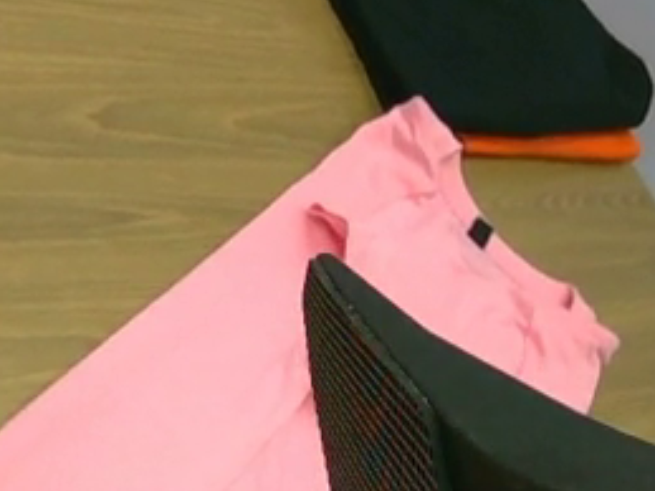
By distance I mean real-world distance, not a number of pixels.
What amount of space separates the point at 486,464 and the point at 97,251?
47.8 centimetres

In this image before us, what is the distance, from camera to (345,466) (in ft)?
0.395

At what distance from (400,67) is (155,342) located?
32.5cm

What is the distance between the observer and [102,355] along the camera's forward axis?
50.1 centimetres

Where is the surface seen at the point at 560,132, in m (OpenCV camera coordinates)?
(0.189, -0.095, 0.855)

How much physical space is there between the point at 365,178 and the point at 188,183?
143 mm

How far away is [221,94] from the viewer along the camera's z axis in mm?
663

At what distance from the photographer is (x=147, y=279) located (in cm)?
54.7

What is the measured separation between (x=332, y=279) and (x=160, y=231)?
44.6 centimetres

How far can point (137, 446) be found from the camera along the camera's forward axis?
0.489 metres

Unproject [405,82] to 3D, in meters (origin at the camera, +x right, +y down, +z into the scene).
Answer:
(0.056, -0.121, 0.744)

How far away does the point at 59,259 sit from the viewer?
517 millimetres

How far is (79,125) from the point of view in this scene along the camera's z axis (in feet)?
1.880

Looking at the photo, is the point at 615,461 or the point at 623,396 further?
the point at 623,396

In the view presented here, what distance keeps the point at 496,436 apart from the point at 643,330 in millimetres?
765

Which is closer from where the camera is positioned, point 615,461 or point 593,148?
point 615,461

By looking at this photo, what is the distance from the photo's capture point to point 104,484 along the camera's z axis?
46.8 cm

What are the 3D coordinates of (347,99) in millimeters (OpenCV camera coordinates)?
(14, -109, 747)

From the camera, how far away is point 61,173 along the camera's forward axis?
0.547 meters

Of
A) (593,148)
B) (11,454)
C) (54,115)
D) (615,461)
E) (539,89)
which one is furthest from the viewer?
(593,148)

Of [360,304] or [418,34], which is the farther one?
[418,34]

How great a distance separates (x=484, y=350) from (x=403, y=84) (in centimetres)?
20.2

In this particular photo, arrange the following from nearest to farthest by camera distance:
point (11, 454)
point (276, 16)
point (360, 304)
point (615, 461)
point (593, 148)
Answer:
point (615, 461) < point (360, 304) < point (11, 454) < point (276, 16) < point (593, 148)
